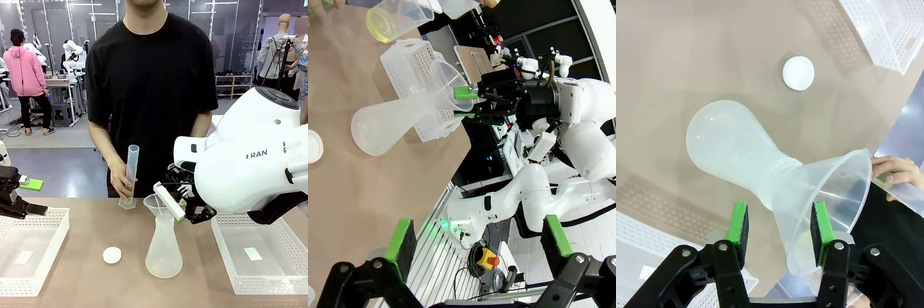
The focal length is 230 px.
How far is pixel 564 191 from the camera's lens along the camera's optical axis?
26.71 inches

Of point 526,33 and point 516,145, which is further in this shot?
point 526,33

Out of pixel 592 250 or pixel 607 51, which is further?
pixel 607 51

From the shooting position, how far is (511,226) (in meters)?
3.559

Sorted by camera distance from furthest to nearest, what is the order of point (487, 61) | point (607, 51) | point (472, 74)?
point (607, 51), point (487, 61), point (472, 74)

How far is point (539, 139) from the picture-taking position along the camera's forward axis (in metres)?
0.349

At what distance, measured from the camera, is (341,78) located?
42.3cm

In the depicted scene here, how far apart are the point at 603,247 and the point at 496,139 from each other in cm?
187.2

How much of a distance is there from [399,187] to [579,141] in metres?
0.399

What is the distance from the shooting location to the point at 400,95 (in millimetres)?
592

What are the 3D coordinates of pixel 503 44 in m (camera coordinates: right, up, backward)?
(0.781, 2.152, -4.177)

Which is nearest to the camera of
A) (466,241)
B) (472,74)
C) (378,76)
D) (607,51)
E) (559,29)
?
(378,76)

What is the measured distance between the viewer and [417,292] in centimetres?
59.7

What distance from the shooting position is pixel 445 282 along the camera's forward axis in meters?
0.725

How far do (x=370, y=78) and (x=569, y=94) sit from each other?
43.6 cm

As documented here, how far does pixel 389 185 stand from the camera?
474 millimetres

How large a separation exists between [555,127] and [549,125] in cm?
1.3

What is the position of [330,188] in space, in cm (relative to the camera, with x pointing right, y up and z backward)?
(-21.8, -5.5, -33.9)

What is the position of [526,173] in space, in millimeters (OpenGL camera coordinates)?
(224, -67, -779)

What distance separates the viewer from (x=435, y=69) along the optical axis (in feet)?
1.169

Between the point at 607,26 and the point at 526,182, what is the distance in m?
4.025

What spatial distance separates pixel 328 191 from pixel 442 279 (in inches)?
21.75
